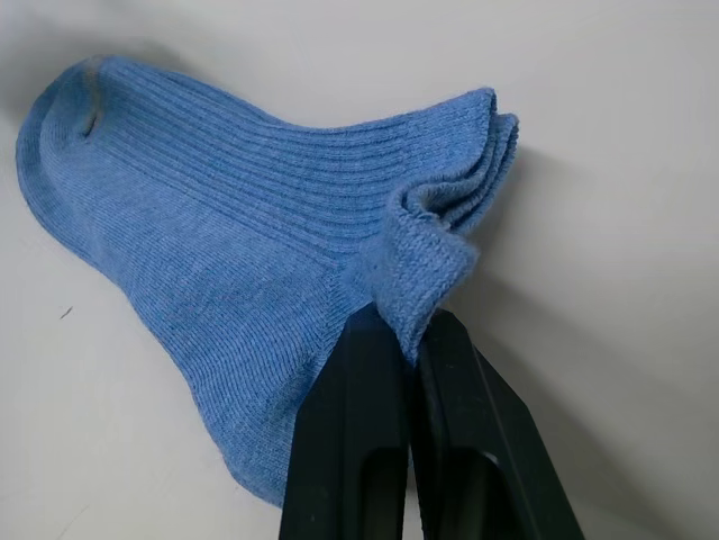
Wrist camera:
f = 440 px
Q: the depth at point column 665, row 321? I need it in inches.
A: Estimated at 3.4 in.
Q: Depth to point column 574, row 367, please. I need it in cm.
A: About 9.1 cm.
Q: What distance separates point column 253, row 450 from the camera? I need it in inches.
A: Maybe 3.7 in.
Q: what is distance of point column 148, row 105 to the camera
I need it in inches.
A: Roughly 6.2 in.
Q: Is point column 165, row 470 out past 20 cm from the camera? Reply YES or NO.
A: NO
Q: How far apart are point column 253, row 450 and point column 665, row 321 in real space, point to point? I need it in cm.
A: Around 9.0 cm.
